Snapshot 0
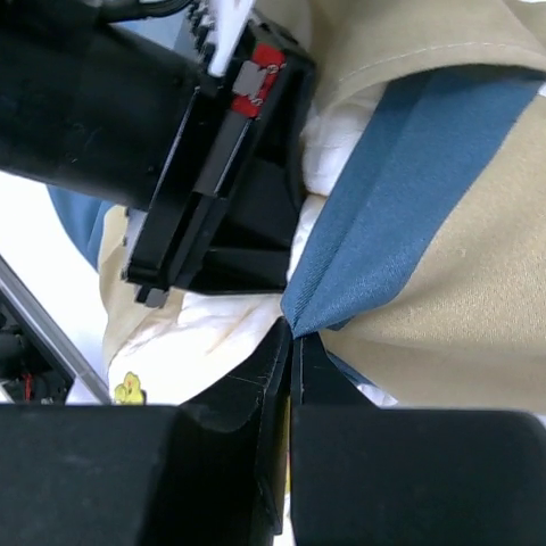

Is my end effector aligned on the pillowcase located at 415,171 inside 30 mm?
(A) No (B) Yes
A
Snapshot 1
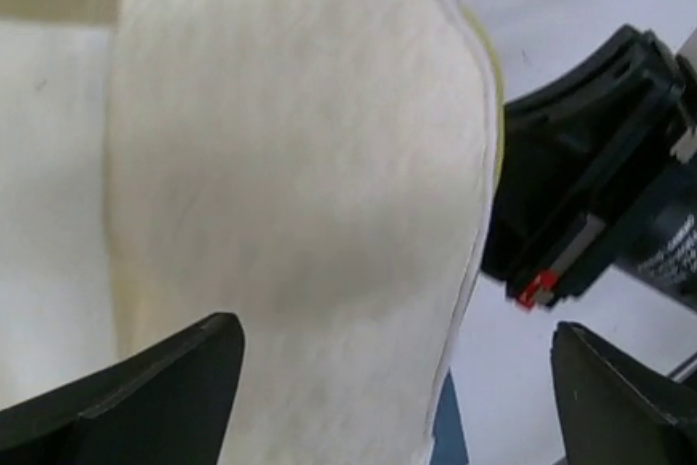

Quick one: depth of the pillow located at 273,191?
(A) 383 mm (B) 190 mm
B
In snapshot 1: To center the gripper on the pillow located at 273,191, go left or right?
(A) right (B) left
B
